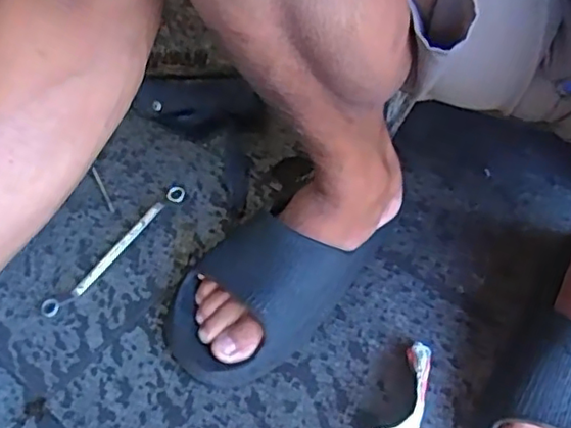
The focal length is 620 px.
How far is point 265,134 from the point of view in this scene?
69.1cm

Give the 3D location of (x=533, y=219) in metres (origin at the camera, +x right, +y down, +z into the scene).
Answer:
(0.238, 0.005, 0.613)

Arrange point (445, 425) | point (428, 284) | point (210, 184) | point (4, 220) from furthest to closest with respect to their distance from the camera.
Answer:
point (210, 184) → point (428, 284) → point (445, 425) → point (4, 220)

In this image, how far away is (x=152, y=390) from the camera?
1.627 feet

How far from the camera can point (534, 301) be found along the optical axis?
554 millimetres

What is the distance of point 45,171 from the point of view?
31.9cm

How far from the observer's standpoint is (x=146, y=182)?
0.637 m

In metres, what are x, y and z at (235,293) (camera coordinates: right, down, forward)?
(-0.041, 0.065, 0.507)

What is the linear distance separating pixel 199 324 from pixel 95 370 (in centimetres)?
9.4

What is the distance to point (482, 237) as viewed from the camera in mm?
600

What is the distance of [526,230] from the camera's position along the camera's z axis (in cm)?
60.7

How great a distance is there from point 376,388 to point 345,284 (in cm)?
9.8

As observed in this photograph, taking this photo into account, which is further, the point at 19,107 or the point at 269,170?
the point at 269,170

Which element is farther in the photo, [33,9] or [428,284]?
[428,284]

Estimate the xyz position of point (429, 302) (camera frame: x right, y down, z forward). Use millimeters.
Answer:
(125, 77, 550)

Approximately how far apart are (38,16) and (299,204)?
270 millimetres

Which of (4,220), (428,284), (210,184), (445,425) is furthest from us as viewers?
(210,184)

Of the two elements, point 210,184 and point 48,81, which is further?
point 210,184

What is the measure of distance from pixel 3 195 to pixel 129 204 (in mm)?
318

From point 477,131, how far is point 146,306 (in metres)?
0.398

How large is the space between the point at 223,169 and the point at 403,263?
8.43 inches

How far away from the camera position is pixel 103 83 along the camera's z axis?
345 millimetres

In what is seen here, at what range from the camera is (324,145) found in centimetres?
44.1
